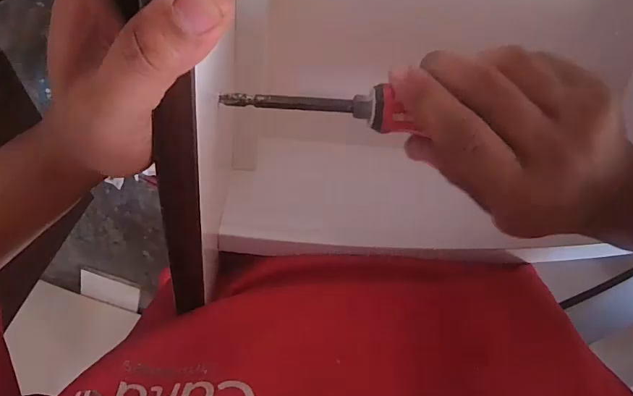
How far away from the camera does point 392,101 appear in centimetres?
20.2

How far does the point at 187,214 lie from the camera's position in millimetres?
193

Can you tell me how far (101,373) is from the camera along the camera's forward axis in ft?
0.692

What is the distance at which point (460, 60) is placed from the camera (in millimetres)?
193

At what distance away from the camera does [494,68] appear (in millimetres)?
183

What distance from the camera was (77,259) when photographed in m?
1.070
